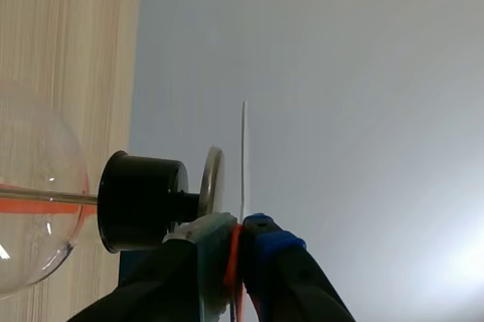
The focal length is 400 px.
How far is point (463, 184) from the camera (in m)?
1.385
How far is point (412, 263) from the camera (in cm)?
180.9
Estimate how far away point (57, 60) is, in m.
0.320
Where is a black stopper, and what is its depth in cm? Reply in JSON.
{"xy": [144, 216], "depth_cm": 14.1}
